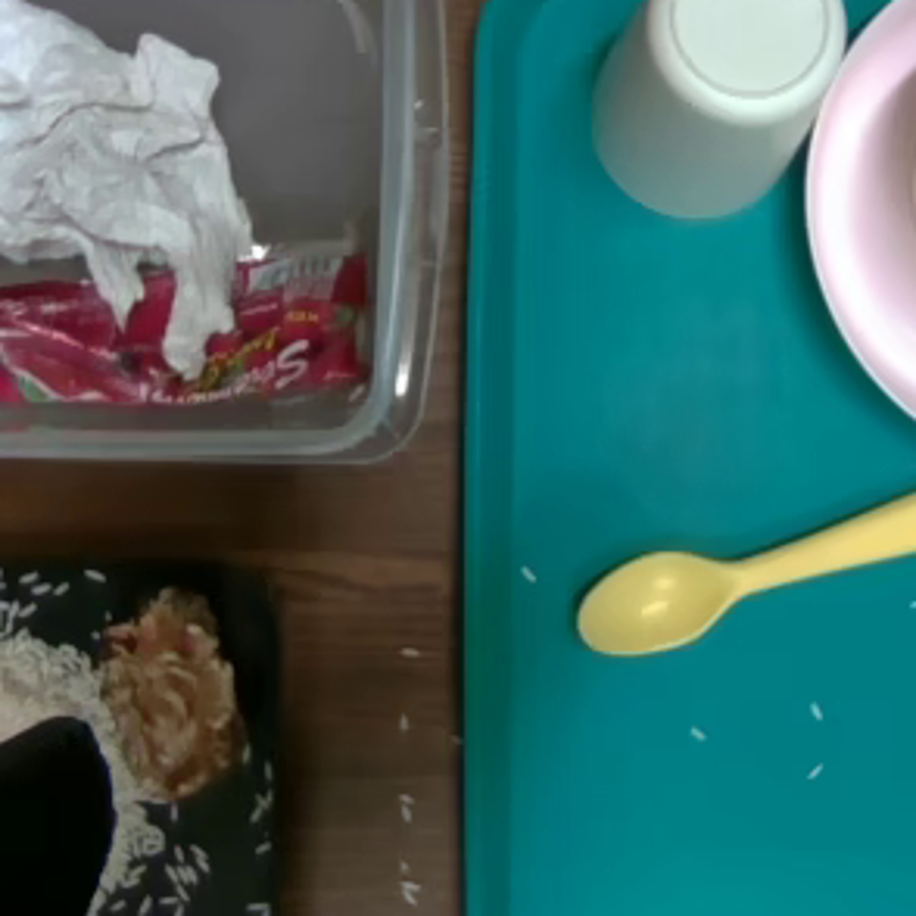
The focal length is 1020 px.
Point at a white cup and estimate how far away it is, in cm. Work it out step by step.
Pixel: (727, 54)
Endpoints: (630, 22), (809, 124)
Span in pixels = √((809 - 630)² + (124 - 22)²) = 206 px
True span ≈ 5.8 cm
Depth = focal length × true span / span in pixels = 1020 × 5.8 / 206 = 28.7 cm
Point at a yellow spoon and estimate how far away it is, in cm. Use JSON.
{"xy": [658, 602], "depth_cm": 35.0}
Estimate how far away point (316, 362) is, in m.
0.298
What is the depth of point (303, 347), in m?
0.301
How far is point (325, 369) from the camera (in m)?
0.297
